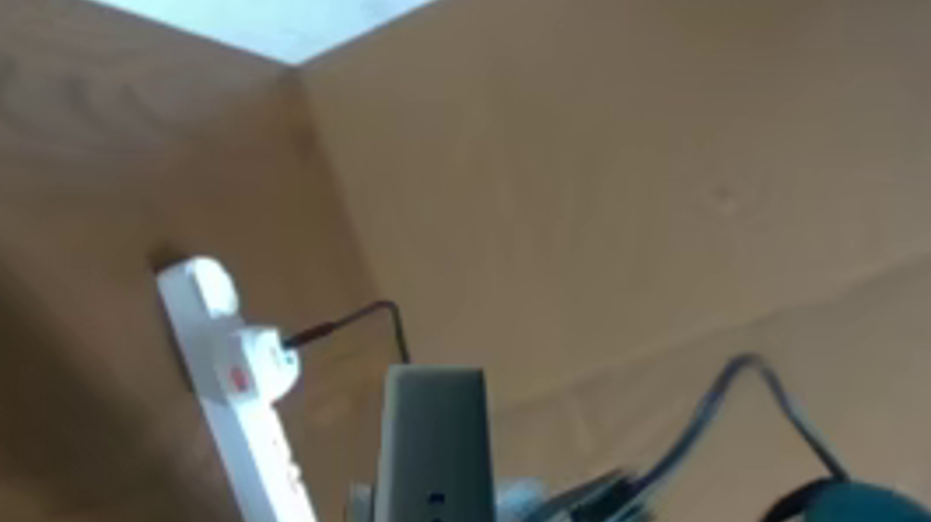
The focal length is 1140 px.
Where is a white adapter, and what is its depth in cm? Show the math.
Position in the image: (239, 362)
Endpoints: (208, 418), (287, 389)
Size in the image = sqrt((287 - 208)^2 + (418 - 389)^2) = 84 px
Physical size ≈ 5.7 cm
Distance from the camera = focal length * physical size / size in the image = 1140 * 5.7 / 84 = 77.4 cm
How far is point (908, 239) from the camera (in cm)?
104.3
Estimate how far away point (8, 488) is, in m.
0.55
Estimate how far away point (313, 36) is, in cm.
115.4
